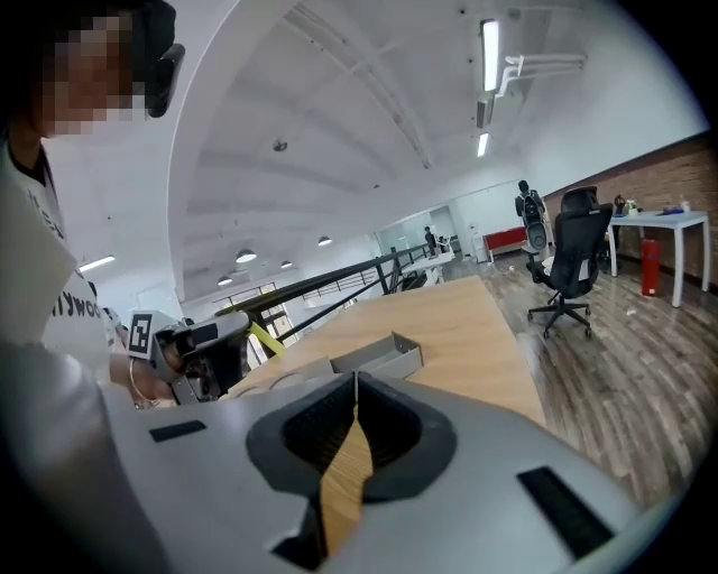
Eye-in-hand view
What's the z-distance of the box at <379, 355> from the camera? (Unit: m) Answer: 0.41 m
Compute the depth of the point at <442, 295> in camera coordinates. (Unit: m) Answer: 0.72 m
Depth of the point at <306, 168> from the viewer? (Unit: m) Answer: 3.34 m
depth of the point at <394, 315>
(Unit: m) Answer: 0.69 m
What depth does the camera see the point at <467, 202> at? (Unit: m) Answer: 4.24 m
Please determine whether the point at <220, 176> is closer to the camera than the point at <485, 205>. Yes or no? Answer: yes
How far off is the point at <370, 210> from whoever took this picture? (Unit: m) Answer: 6.06 m
